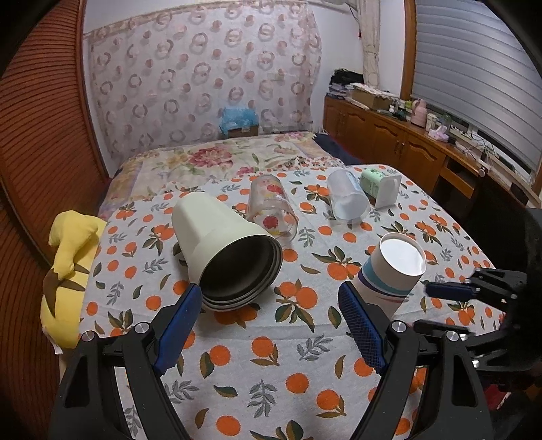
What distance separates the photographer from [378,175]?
32.8 cm

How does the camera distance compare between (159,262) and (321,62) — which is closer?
(159,262)

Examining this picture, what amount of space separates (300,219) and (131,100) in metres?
2.07

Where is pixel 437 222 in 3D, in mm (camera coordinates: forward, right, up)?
(318, 334, 16)

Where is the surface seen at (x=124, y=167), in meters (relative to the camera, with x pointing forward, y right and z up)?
(1.021, -0.911, 0.395)

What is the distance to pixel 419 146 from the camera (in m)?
1.08

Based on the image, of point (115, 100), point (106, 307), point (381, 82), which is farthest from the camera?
point (381, 82)

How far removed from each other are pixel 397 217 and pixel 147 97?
2122 millimetres

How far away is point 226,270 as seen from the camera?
0.759ft

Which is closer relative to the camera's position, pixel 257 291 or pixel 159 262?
pixel 257 291

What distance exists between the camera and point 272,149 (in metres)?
1.21

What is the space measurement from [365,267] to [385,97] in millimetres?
1884

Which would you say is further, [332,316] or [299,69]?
[299,69]

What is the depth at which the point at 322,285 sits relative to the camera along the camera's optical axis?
230 millimetres

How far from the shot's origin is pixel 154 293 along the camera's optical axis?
214mm

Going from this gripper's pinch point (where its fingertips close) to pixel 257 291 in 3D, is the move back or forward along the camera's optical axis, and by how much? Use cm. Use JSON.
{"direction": "forward", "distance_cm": 8.7}

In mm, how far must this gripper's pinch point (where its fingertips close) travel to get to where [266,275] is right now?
90

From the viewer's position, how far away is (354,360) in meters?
0.16

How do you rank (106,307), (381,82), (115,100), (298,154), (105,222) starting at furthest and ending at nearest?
(381,82) → (115,100) → (298,154) → (105,222) → (106,307)

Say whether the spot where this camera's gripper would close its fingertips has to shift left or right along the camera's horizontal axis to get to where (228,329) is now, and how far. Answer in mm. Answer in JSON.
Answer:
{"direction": "left", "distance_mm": 42}

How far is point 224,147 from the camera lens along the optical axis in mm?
1244

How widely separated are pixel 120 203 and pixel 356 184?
0.87 metres

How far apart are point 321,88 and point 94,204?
7.619ft

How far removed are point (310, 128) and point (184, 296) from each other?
92.55 inches

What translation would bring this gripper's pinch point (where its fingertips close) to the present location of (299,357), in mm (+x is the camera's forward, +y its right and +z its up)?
(40, 28, -85)

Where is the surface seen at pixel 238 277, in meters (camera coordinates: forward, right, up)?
(0.230, -0.036, -0.053)

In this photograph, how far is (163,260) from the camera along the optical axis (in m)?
0.25
